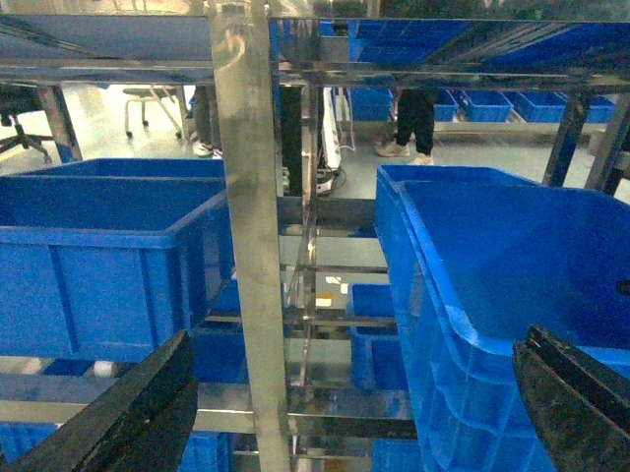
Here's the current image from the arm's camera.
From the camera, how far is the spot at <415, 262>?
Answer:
43.7cm
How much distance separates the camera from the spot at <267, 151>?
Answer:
29.1cm
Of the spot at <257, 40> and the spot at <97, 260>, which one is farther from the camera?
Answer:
the spot at <97, 260>
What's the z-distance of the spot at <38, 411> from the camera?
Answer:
44.4cm
